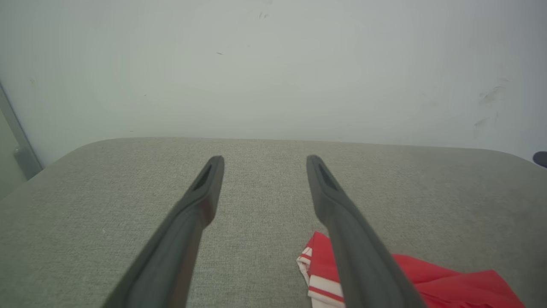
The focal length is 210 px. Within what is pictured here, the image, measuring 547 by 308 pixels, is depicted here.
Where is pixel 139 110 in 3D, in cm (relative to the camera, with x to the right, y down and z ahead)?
(-38.0, -10.3, 59.5)

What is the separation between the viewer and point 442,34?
1.776ft

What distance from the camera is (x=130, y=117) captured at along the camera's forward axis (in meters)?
0.604

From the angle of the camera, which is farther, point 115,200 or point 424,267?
point 115,200

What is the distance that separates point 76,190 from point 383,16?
0.717m

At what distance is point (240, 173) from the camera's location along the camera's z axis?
349 millimetres

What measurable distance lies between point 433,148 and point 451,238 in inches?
11.36

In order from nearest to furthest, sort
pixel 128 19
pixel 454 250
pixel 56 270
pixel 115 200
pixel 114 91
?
pixel 56 270 → pixel 454 250 → pixel 115 200 → pixel 128 19 → pixel 114 91

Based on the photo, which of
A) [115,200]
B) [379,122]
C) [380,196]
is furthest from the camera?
[379,122]

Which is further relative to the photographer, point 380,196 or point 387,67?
point 387,67

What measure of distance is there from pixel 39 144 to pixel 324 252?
90.4cm

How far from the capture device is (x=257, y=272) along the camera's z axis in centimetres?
20.8

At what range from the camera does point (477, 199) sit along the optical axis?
324mm

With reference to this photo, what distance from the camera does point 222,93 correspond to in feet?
1.907

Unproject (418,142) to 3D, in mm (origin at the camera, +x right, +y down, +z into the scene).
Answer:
(490, -13, 698)

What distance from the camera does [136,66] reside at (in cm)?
53.7

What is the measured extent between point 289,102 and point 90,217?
495mm

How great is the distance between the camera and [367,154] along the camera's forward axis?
0.431 metres

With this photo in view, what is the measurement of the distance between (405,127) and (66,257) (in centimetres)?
80.9

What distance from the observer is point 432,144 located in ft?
2.314

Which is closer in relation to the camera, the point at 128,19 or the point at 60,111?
the point at 128,19

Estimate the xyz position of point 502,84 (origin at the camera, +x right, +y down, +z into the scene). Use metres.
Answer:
(0.714, -0.191, 0.614)

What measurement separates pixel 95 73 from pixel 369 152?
711 mm
